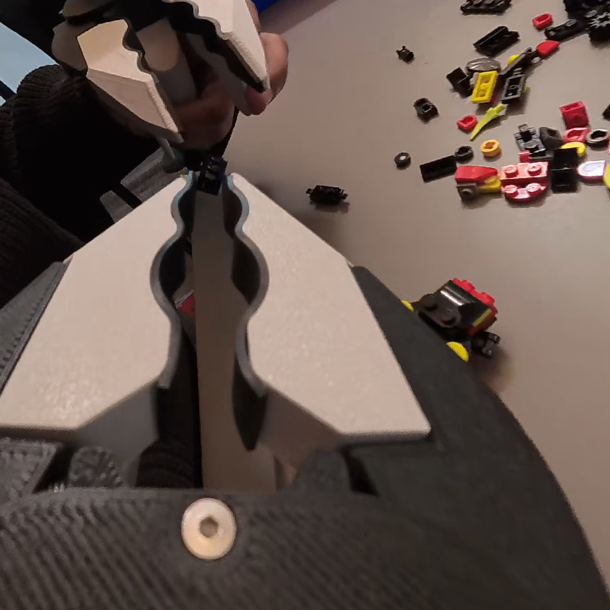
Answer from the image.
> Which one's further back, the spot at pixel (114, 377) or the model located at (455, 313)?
model located at (455, 313)
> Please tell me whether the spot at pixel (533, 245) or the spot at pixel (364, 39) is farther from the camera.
spot at pixel (364, 39)
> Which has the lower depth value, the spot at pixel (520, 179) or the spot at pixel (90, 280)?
spot at pixel (90, 280)
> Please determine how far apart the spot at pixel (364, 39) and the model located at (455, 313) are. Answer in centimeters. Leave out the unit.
25.7
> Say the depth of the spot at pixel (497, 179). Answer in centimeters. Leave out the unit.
20.9
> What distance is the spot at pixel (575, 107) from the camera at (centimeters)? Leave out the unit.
20.7
